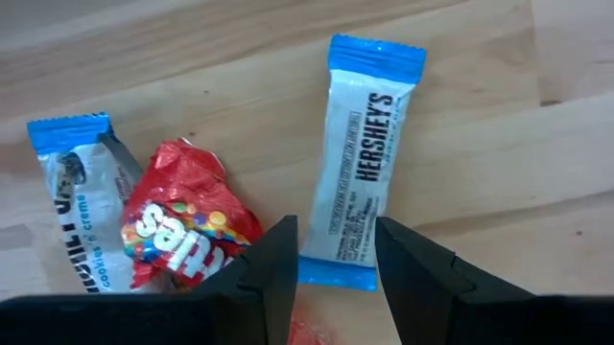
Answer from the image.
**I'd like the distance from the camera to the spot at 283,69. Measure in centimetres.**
11.9 centimetres.

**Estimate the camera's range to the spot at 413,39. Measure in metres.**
0.115 metres.

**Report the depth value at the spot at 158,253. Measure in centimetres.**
9.8 centimetres.

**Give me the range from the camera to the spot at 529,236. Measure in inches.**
4.9 inches.

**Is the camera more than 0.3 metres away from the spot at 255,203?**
No.

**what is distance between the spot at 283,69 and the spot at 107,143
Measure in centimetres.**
6.9 centimetres.

